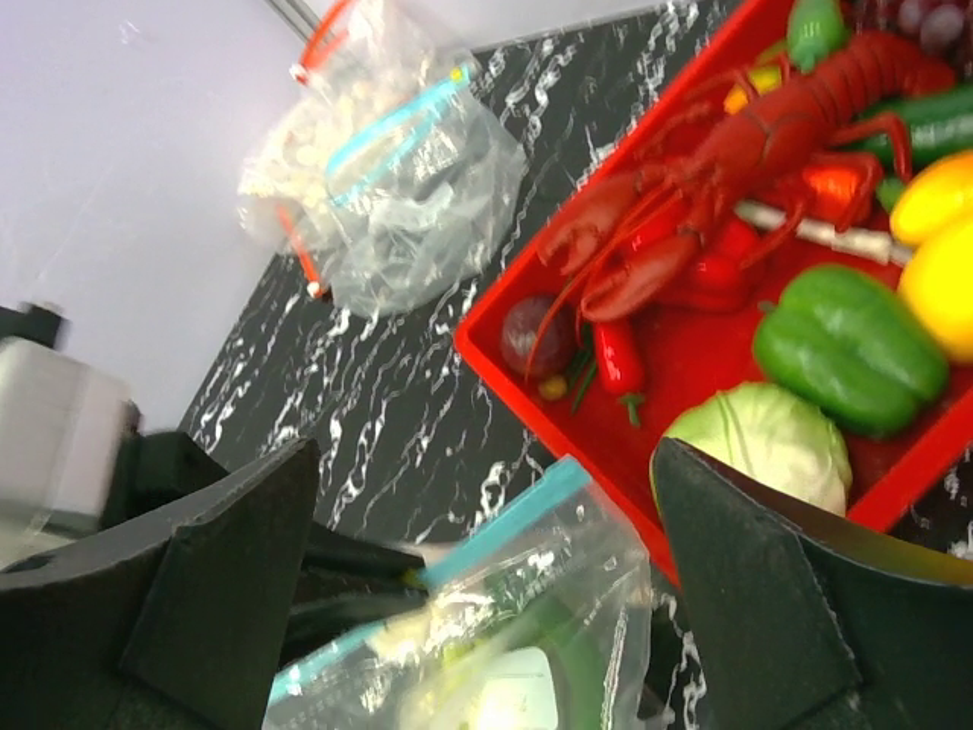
Operator: Which side of the red lobster do I nudge, left or right, so it ends up farther from the middle of the image?
Robot: Left
Operator: Swinging the camera right or left would put the red lobster farther from the centre of view. Which is it?
Robot: Left
Operator: From the camera's view, which side of the gripper, left or right, is opposite the side the green pepper near x=843, y=342 is on?
Robot: Left
